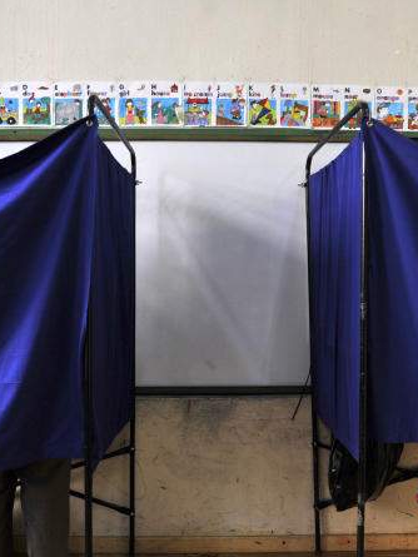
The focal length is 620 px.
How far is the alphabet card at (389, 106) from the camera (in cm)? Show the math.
Edges: (394, 86), (394, 129)
Actual size ≈ 18.5 cm
Apparent size = 129 − 86 = 43 px
Depth = focal length × actual size ÷ apparent size = 620 × 18.5 ÷ 43 = 266.7 cm
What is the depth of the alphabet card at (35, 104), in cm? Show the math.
Edges: (37, 82), (37, 125)
Actual size ≈ 18.8 cm
Apparent size = 125 − 82 = 43 px
Depth = focal length × actual size ÷ apparent size = 620 × 18.8 ÷ 43 = 271.1 cm
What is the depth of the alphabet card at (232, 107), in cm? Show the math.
Edges: (230, 82), (230, 126)
Actual size ≈ 19.2 cm
Apparent size = 126 − 82 = 44 px
Depth = focal length × actual size ÷ apparent size = 620 × 19.2 ÷ 44 = 270.5 cm
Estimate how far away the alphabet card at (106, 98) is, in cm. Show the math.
Edges: (116, 84), (116, 121)
Actual size ≈ 15.9 cm
Apparent size = 121 − 84 = 37 px
Depth = focal length × actual size ÷ apparent size = 620 × 15.9 ÷ 37 = 266.4 cm
